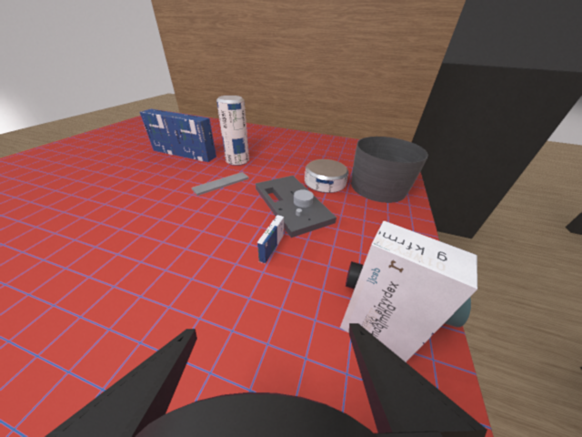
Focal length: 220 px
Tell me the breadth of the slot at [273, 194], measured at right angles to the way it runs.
0.7 inches
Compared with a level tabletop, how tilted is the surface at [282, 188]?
1°
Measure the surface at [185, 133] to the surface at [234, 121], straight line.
4.9 inches
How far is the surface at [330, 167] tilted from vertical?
90°
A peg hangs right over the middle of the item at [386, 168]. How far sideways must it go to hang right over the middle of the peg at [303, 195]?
7.0 inches
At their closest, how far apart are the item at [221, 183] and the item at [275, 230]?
6.6 inches
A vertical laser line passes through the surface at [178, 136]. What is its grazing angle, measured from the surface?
0°
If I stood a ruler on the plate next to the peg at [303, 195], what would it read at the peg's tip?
0.6 inches
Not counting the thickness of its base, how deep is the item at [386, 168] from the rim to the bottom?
3.1 inches
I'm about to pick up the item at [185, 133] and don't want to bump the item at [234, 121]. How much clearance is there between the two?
1.2 inches
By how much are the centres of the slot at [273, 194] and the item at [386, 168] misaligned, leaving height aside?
8.6 inches
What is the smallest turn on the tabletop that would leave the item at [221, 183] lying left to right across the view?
39°
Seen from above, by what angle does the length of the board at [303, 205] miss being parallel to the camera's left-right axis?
63°
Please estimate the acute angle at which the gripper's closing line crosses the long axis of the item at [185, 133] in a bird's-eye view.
21°
